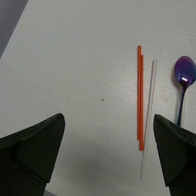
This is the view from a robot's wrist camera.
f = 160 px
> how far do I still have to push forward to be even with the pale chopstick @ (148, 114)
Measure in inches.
Roughly 3.6in ahead of the tips.
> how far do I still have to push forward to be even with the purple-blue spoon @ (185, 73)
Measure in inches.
Roughly 5.6in ahead of the tips.
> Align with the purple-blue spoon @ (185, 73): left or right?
The purple-blue spoon @ (185, 73)? right.
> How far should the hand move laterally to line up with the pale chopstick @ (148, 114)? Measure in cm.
For the pale chopstick @ (148, 114): 7.2cm right.
